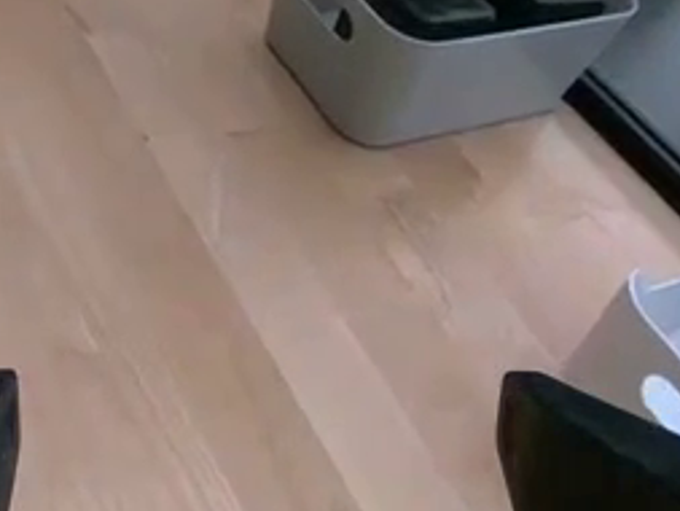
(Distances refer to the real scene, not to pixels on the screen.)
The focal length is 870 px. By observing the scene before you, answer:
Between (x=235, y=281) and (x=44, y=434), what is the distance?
12.5 cm

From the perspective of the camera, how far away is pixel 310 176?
0.494m

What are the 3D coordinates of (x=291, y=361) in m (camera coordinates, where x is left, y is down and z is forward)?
(0.024, 0.049, 0.405)

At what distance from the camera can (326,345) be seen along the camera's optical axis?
1.376ft

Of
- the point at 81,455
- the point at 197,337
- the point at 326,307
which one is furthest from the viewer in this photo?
the point at 326,307

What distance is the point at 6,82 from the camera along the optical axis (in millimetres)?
463

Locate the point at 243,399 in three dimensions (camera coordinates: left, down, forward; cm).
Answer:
(4.4, 6.3, 38.3)

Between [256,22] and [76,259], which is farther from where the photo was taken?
[256,22]

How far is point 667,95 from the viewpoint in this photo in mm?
2462

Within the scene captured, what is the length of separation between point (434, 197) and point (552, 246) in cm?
7.1

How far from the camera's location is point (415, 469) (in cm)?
39.2

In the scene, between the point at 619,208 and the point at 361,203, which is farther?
the point at 619,208

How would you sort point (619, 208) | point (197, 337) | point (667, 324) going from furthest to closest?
point (619, 208)
point (667, 324)
point (197, 337)

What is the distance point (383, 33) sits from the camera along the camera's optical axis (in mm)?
469

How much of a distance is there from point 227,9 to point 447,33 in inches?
6.60

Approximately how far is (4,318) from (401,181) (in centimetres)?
24.4

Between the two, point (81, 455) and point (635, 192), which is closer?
point (81, 455)

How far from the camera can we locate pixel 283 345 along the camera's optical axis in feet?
1.348

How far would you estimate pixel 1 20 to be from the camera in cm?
49.6

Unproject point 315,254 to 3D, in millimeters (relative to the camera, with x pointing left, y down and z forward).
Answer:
(14, -1, 455)

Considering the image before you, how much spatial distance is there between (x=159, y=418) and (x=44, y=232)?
0.113m

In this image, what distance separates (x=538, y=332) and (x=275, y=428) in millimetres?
162

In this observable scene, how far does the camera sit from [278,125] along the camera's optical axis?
1.682ft
